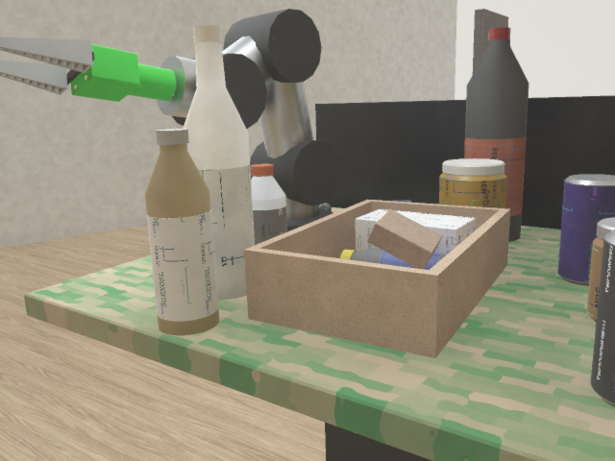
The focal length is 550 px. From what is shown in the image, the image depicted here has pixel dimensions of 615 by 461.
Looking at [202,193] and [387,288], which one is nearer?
[387,288]

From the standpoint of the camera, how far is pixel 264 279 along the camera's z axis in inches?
21.79

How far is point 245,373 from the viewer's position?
1.573 ft

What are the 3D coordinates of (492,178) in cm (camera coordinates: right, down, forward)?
(24.5, -6.9, 73.2)

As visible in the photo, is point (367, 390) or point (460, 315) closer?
point (367, 390)

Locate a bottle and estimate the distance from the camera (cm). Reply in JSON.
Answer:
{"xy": [181, 239], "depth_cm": 51.9}

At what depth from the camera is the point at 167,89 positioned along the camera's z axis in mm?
711

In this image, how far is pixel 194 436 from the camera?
1.505m

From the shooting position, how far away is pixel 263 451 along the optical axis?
1429mm

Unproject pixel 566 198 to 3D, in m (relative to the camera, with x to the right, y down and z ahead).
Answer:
(0.300, -0.037, 0.640)

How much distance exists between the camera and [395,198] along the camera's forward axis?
3.622ft

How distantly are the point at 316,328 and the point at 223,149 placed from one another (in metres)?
0.218

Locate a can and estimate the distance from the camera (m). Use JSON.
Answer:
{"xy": [581, 222], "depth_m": 0.624}

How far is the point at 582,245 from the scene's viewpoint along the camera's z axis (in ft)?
2.061

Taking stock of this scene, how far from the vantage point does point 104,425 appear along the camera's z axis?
5.148 ft

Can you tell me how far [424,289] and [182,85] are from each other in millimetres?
426

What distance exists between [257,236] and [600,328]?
43.8cm

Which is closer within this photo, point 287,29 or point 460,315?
point 460,315

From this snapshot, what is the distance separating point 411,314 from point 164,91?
1.436ft
